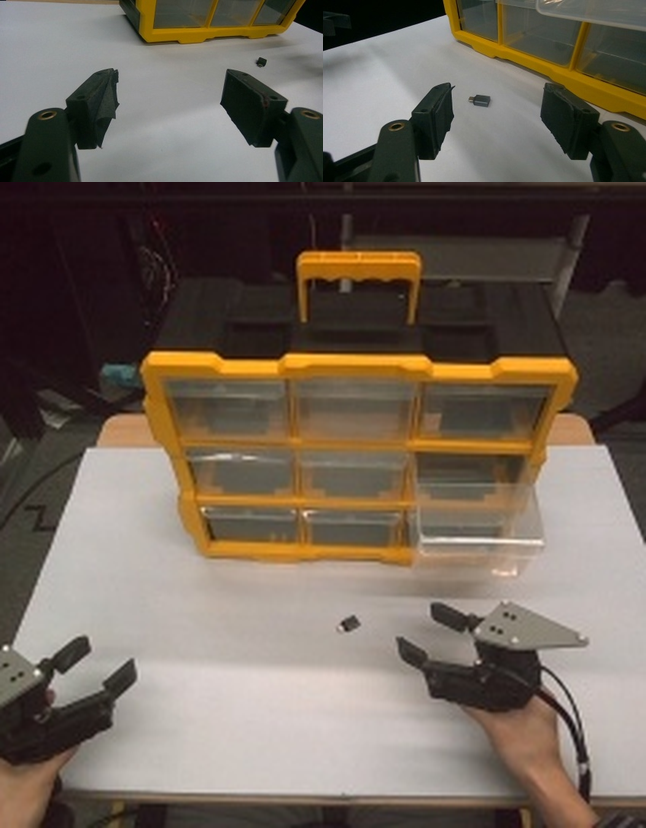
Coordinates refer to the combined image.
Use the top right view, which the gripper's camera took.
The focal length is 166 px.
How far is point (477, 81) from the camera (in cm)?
24.6
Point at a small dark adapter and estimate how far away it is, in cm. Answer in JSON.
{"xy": [482, 101], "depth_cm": 20.2}
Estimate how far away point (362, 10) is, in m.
0.593
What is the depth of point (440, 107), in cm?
8.1
